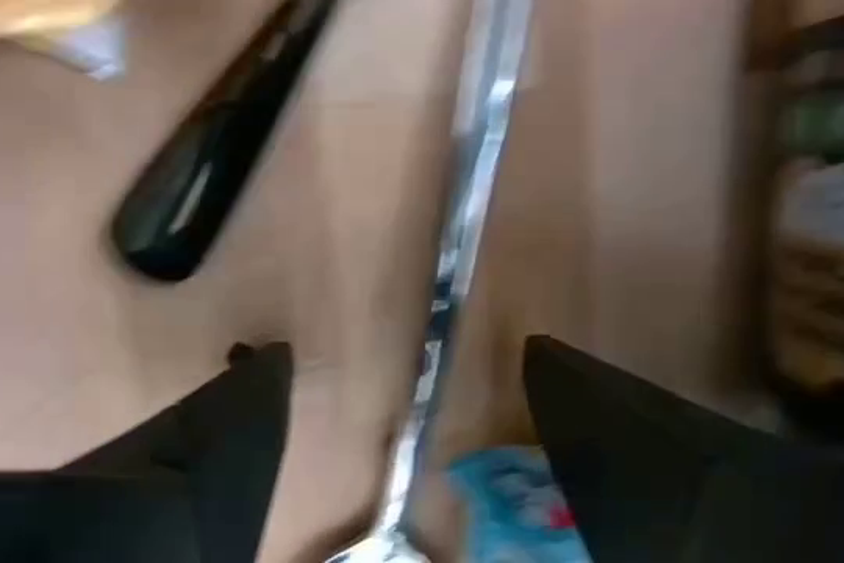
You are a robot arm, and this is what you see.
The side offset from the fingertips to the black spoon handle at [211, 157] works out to 40 millimeters to the left.
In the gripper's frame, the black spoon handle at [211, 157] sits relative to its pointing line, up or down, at 43 millimeters up.
